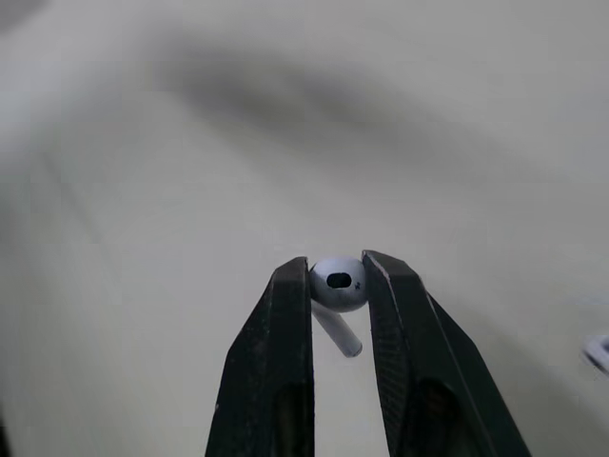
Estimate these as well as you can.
Input: Which has the lower depth value, pixel (250, 370) or the bud near (338, 280)?
Output: pixel (250, 370)
Input: what is distance of pixel (281, 317) to the camera
Measure in m. A rough figure will do. Just the number.
Output: 0.07
Input: Tell me how far into the scene pixel (401, 315) sits, measured from the camera. Measure in m. A rough figure will do. Just the number.
Output: 0.07
Input: pixel (400, 312) further than 0.05m from cam
Output: yes
Input: What distance separates pixel (389, 260) from the camera in m? A rough figure will do. Just the number.
Output: 0.09
Input: distance from the bud near (338, 280) to pixel (400, 312) in m? A rough figure will do. Just the number.
Output: 0.03
Input: What distance separates pixel (316, 279) from the camera in m? A rough figure will do. Just the number.
Output: 0.09
Input: Straight-line distance, pixel (250, 370) to pixel (389, 260) in m? A rough figure will do. Just the number.
Output: 0.04
